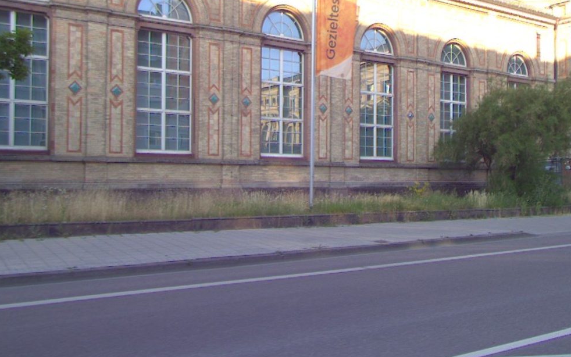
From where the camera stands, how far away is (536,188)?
22.6 m

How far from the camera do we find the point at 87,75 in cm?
1840

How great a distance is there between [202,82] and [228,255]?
1125 centimetres

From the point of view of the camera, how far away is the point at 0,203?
12.5 meters

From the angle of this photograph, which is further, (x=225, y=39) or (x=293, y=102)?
(x=293, y=102)

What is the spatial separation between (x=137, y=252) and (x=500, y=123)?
56.8 ft

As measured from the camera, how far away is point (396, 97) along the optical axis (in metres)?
25.9

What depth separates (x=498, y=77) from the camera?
24.7 m

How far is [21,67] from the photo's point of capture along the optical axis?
14359 millimetres

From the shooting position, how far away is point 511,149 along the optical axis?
21958mm

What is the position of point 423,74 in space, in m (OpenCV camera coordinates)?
(6.42, -4.69, 26.63)

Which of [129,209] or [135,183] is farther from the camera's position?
[135,183]

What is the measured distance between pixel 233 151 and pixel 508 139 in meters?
10.6

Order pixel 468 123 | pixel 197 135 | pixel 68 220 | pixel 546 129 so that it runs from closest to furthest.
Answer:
pixel 68 220, pixel 197 135, pixel 546 129, pixel 468 123

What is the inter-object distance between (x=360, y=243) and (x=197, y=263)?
3.96 meters

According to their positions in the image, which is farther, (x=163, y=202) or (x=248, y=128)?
(x=248, y=128)

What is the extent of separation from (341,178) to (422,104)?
19.1ft

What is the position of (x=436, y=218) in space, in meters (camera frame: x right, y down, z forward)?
(4.58, 1.16, 17.48)

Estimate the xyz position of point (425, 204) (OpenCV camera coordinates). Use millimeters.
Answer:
(4559, 821, 18698)

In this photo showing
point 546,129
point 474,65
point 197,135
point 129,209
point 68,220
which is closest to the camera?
point 68,220

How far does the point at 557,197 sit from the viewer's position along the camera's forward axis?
72.6ft

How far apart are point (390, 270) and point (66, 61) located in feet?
44.2

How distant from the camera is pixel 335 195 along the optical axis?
66.3 feet
